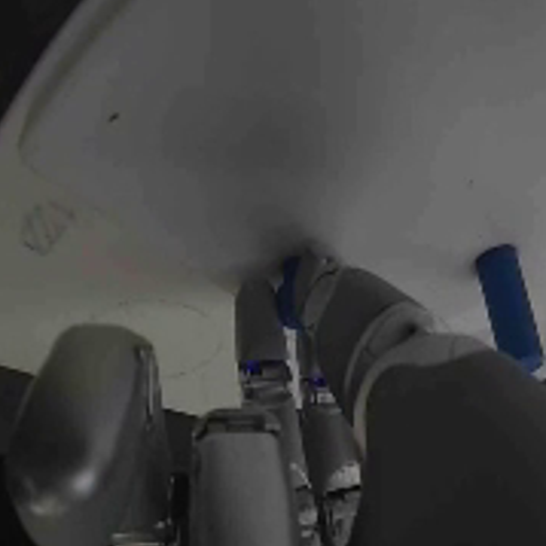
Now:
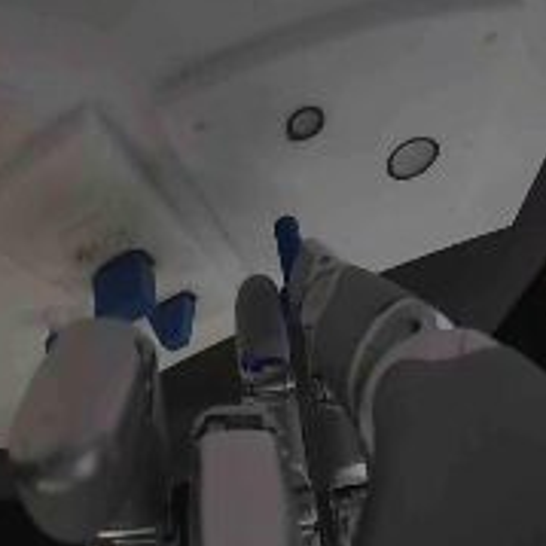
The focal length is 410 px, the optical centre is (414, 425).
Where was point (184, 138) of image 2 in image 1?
out of view
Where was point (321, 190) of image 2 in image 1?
out of view
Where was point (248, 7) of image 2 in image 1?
out of view
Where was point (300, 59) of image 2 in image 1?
out of view
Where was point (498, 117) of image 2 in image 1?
out of view
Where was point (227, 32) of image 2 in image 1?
out of view
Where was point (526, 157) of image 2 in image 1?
out of view
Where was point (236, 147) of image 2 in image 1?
out of view
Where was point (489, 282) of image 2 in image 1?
out of view
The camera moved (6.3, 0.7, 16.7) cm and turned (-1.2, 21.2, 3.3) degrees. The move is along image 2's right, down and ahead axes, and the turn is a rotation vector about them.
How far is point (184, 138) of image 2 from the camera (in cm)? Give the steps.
Match in image 1: out of view, so can't triangulate
Depth ≈ 9.8 cm
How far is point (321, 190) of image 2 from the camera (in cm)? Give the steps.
Match in image 1: out of view, so can't triangulate
Depth ≈ 15.2 cm
